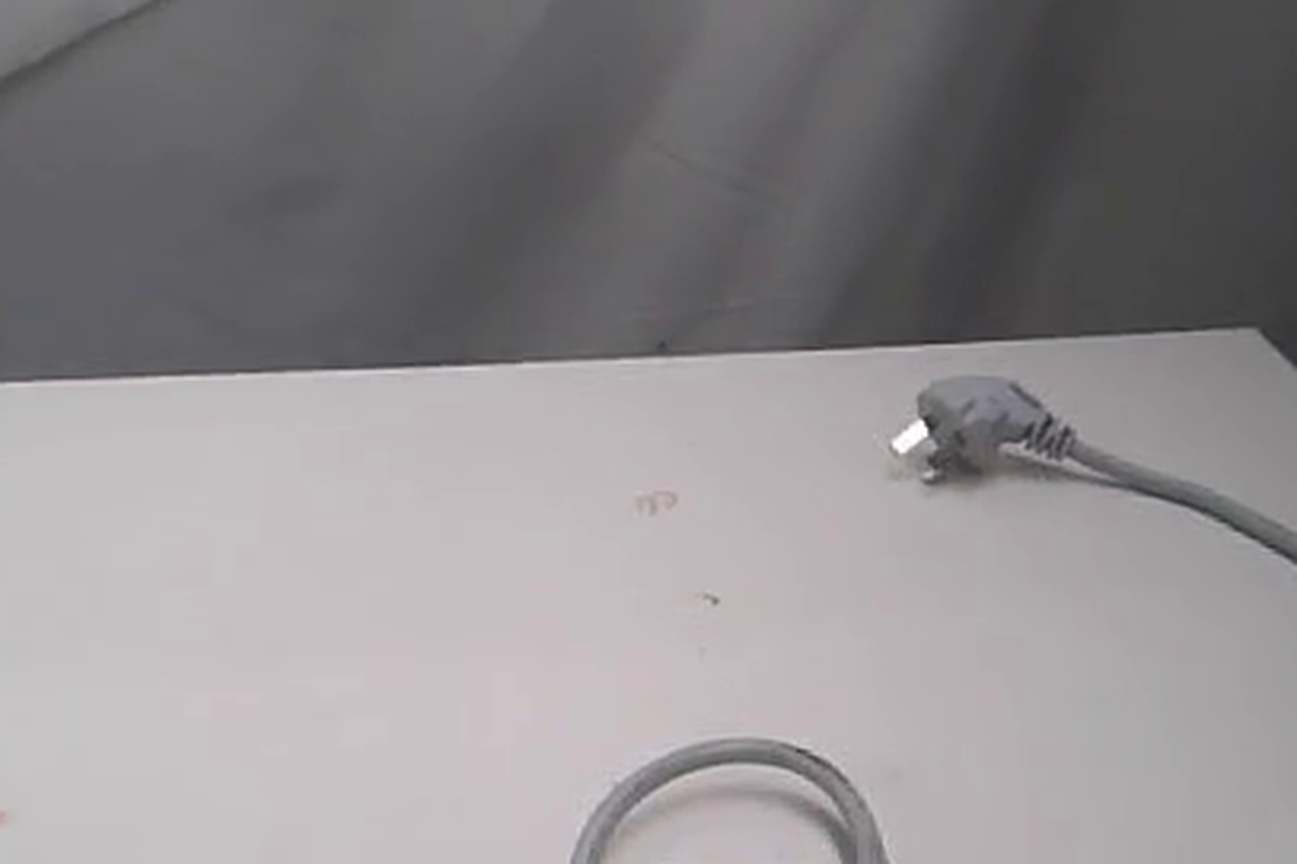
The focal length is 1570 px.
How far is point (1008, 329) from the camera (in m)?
1.020
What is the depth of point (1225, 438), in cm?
62.1
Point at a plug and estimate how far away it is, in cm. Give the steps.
Position in the image: (979, 422)
Opposite edges: (895, 434), (1054, 417)
Apparent span = √((1054 − 895)² + (434 − 417)²) = 160 px
Actual span ≈ 5.9 cm
Distance from the camera = focal length × actual span ÷ apparent span = 1570 × 5.9 ÷ 160 = 57.9 cm
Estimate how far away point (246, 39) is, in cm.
87.6
